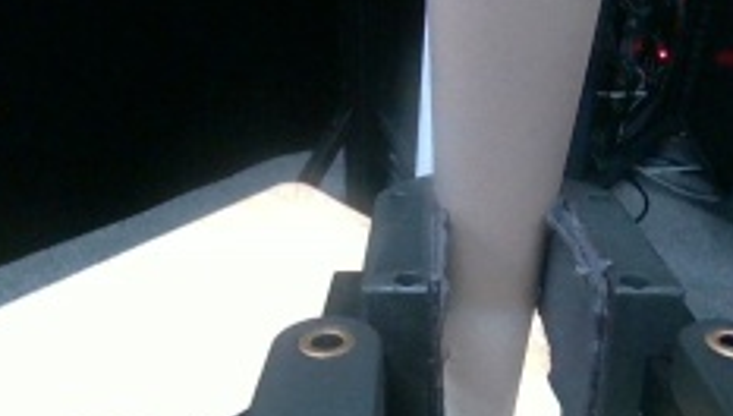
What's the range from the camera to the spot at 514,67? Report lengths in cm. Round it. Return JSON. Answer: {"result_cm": 7}
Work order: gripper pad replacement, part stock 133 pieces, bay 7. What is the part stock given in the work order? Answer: 133 pieces
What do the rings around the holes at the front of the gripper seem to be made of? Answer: Brass-coloured metal
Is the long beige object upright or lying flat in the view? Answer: It appears upright in the view.
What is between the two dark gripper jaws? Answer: A long, smooth beige object
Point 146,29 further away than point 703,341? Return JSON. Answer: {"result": true}
